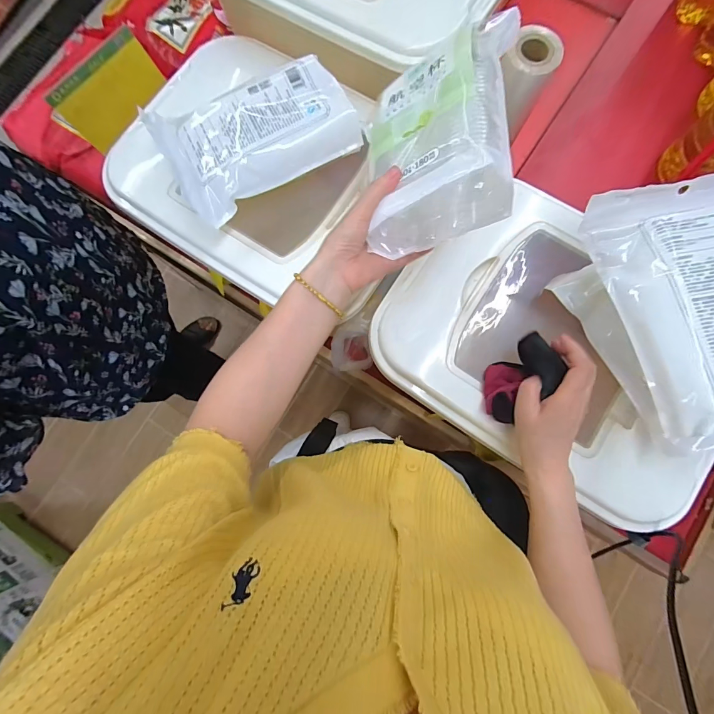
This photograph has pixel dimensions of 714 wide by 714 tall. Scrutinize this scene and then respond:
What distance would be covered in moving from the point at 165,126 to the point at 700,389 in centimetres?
67.3

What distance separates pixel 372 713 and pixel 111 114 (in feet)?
2.95

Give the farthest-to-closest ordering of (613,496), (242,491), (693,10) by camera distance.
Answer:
(693,10)
(613,496)
(242,491)

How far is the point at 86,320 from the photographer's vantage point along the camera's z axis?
49.8 centimetres

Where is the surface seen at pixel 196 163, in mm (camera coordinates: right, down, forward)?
(-203, -245, 467)

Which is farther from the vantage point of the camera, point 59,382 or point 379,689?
point 59,382

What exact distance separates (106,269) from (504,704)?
2.134 feet

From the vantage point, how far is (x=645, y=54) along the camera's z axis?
2.058ft

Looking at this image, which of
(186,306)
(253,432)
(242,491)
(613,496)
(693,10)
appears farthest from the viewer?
(186,306)

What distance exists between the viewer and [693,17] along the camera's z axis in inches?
24.26

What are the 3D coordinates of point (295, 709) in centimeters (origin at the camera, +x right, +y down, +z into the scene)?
(-2.8, 16.0, 16.7)

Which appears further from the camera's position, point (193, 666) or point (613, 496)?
point (613, 496)

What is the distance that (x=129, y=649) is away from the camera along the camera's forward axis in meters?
0.17

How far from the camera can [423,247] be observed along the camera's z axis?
381mm

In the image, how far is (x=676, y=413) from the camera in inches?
13.70

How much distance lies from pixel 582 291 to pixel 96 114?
2.750 ft

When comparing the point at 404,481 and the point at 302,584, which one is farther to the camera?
the point at 404,481

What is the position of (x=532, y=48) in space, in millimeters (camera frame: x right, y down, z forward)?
(220, -387, 461)

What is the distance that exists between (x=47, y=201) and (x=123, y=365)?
0.26 meters

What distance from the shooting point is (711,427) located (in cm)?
32.4

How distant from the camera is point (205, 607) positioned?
0.19 m

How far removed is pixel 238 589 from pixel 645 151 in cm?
82.3

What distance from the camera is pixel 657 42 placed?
2.058 ft
